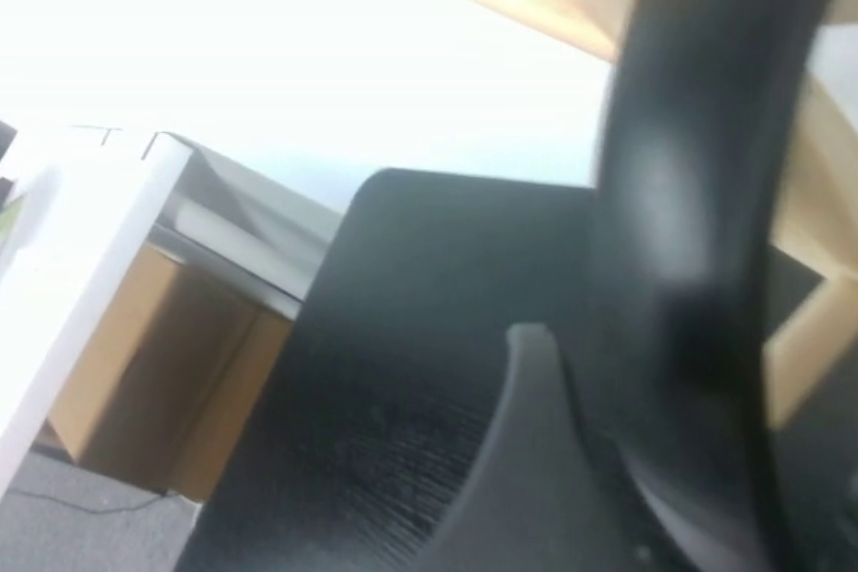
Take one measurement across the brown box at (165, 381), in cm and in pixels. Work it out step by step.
Physical size: about 43.7 cm
Endpoints: (118, 477), (216, 281)
Size in the image = sqrt((216 - 118)^2 + (477 - 281)^2) = 219 px
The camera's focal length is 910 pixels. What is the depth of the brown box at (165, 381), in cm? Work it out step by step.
Distance from the camera = focal length * physical size / size in the image = 910 * 43.7 / 219 = 181.6 cm
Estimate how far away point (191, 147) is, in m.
1.209
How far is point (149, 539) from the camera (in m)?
2.467
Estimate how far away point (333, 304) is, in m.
0.767
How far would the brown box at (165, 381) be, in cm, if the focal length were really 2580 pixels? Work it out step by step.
Distance from the camera = focal length * physical size / size in the image = 2580 * 43.7 / 219 = 514.8 cm
